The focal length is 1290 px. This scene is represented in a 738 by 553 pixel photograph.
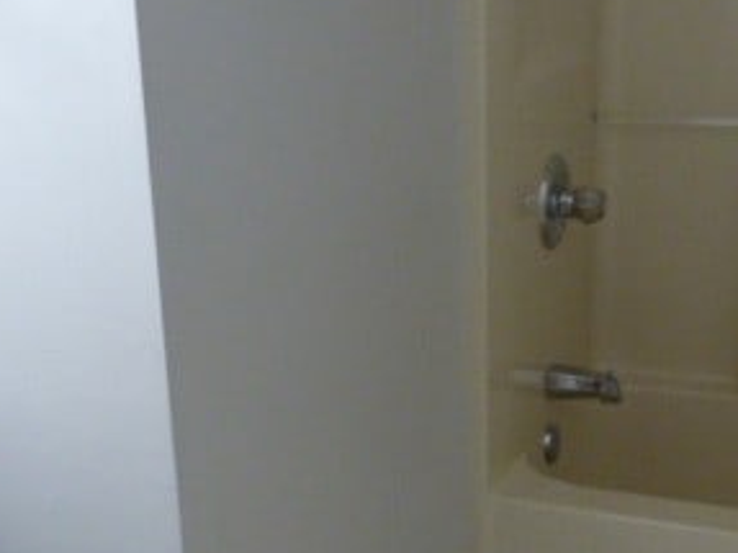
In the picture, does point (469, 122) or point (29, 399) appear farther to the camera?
point (469, 122)

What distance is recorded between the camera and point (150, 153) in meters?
1.09

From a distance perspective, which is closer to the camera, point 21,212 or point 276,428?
point 21,212

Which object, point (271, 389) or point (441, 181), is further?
point (441, 181)

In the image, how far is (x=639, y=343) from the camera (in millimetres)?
2511

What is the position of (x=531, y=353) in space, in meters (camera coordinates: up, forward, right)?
(-0.12, 2.05, 0.26)

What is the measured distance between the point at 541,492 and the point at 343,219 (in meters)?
0.65

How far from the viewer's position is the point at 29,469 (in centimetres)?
122

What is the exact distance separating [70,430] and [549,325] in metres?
1.13

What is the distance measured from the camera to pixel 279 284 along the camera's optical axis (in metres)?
1.34

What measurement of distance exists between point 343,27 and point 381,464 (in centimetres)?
55

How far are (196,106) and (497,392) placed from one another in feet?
2.87

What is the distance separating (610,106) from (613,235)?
243 millimetres

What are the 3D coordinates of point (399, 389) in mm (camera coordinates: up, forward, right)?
(-146, 1659, 40)

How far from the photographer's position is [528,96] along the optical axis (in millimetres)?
1947

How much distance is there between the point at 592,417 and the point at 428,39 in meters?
1.04

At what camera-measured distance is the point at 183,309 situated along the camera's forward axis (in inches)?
45.6

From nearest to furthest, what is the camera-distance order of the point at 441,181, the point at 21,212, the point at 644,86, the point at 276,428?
the point at 21,212, the point at 276,428, the point at 441,181, the point at 644,86

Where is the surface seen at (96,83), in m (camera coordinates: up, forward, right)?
(0.16, 1.09, -0.23)

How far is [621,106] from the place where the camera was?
7.97 feet

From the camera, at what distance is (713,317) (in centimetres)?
245

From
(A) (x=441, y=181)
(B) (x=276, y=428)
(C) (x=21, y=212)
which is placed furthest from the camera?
(A) (x=441, y=181)

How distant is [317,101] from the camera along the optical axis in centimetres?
139
